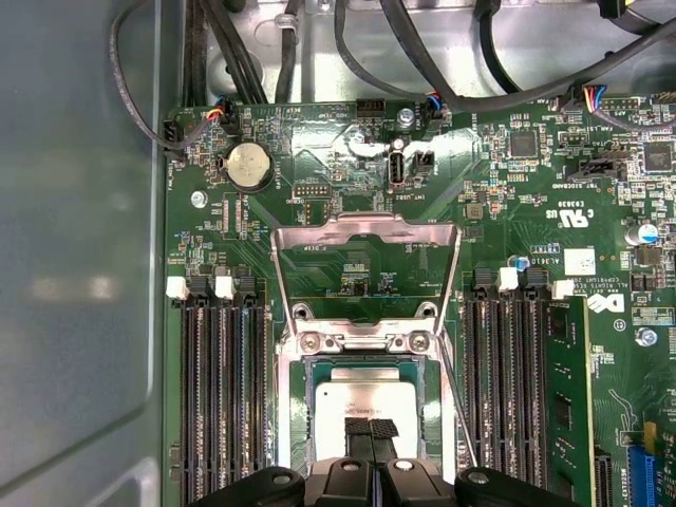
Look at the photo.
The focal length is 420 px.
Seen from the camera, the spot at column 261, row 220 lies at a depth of 189 millimetres.
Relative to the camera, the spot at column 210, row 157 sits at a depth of 192 millimetres.
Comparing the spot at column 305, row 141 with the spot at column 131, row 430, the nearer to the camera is the spot at column 131, row 430.
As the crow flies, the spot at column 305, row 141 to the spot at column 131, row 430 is 142 millimetres.
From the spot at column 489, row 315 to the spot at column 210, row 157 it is 143 millimetres.
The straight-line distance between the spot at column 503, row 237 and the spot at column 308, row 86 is 118 millimetres.
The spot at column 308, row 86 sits 207 millimetres from the camera.
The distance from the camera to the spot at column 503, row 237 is 184 millimetres.
